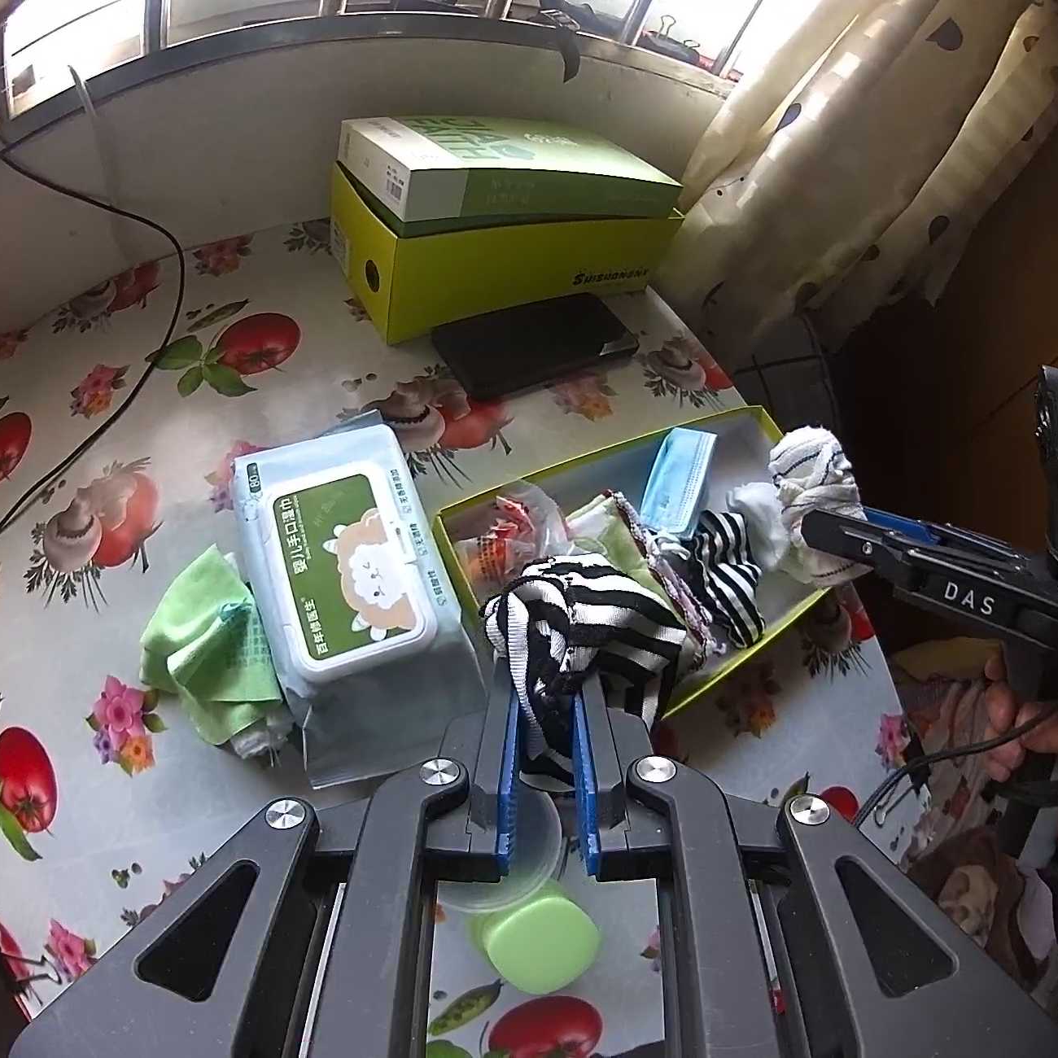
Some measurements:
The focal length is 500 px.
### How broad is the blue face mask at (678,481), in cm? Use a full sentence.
Edge to edge, the blue face mask at (678,481) spans 3.4 centimetres.

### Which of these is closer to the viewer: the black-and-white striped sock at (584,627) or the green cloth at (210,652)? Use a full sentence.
Comparing how far the black-and-white striped sock at (584,627) and the green cloth at (210,652) are from the camera, the nearer is the black-and-white striped sock.

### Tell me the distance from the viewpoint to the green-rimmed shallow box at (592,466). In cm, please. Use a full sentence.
Measured from the camera, the green-rimmed shallow box at (592,466) is 31.2 centimetres away.

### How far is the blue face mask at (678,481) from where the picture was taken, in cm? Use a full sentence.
The distance from the camera to the blue face mask at (678,481) is 30.0 centimetres.

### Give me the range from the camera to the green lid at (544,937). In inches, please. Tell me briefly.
The green lid at (544,937) sits 6.6 inches from the camera.

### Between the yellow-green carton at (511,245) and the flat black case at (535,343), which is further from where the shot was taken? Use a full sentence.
Of the pair the flat black case at (535,343) and the yellow-green carton at (511,245), the one farther out is the flat black case.

